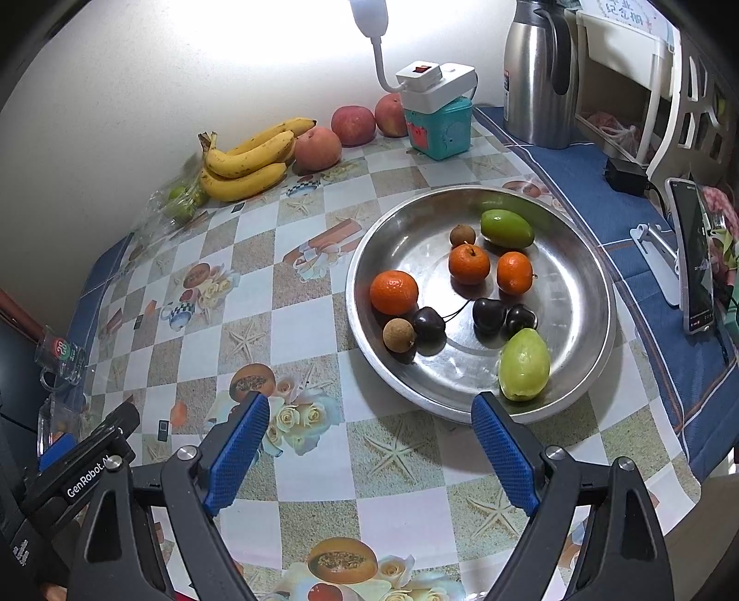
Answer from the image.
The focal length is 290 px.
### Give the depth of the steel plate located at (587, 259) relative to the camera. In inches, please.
7.9 inches

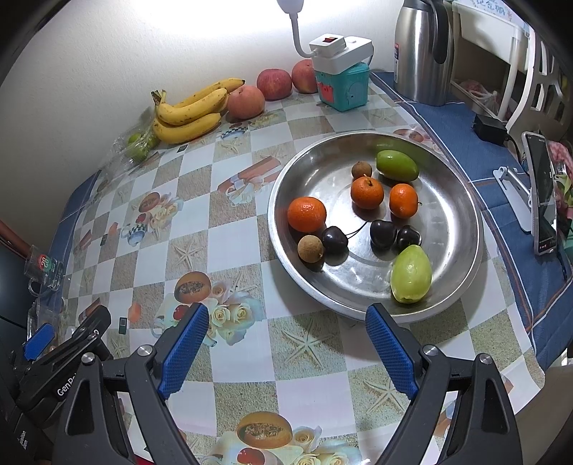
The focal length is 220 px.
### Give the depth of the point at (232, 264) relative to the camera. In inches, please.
9.6 inches

